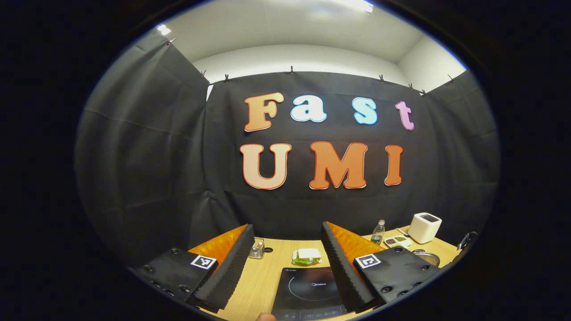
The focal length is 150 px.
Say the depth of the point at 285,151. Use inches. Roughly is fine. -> Maybe 32 in.
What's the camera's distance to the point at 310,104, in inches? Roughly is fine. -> 33 in or so.
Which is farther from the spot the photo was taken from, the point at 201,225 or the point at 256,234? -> The point at 256,234 is the farther one.
